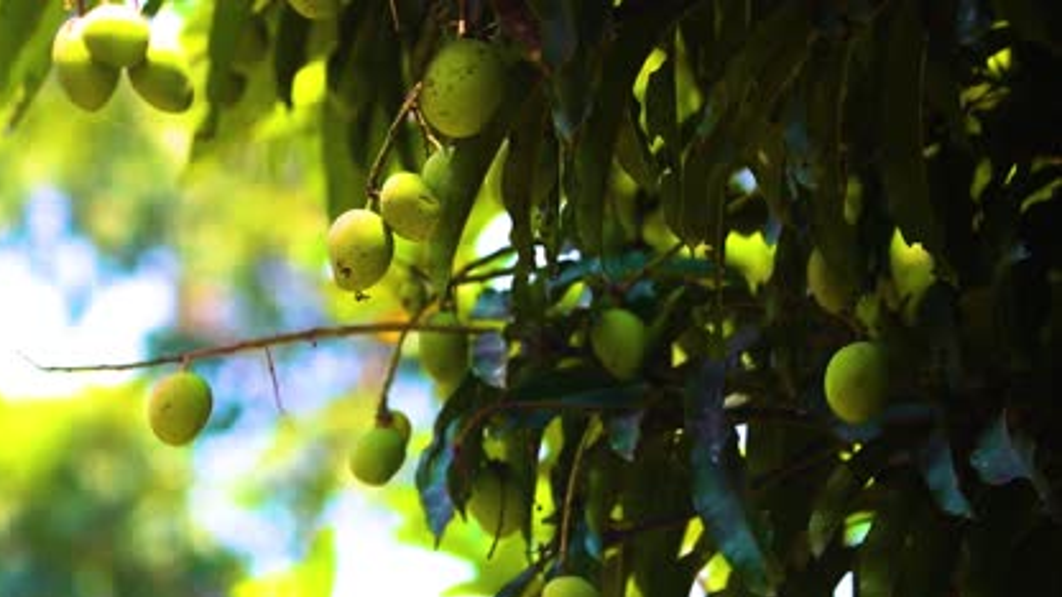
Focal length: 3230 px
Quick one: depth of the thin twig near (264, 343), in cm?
I'd estimate 277.6 cm.
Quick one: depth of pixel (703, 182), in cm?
I'd estimate 254.4 cm.
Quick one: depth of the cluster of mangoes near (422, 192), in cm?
I'd estimate 247.7 cm.
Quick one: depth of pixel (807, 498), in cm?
I'd estimate 275.7 cm.
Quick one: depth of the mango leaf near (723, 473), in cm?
I'd estimate 258.8 cm.
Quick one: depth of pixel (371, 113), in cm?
I'd estimate 300.3 cm.
